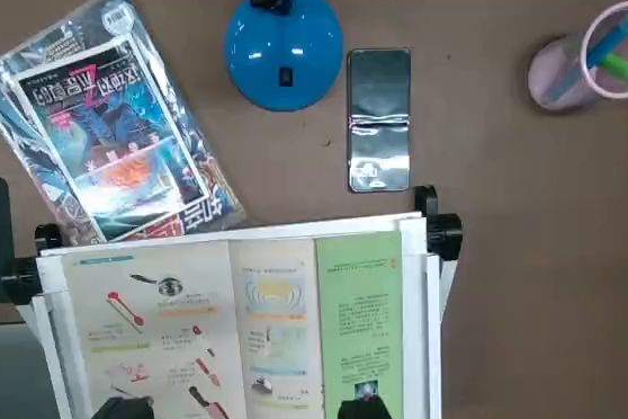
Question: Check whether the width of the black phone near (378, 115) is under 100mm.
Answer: Yes

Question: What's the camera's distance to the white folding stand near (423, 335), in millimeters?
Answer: 466mm

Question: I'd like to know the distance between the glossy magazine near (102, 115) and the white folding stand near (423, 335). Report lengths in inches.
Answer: 17.3in

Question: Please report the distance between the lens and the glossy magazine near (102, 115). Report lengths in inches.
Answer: 19.8in

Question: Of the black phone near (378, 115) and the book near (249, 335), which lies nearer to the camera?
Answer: The book

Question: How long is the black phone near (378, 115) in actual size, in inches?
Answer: 6.6in

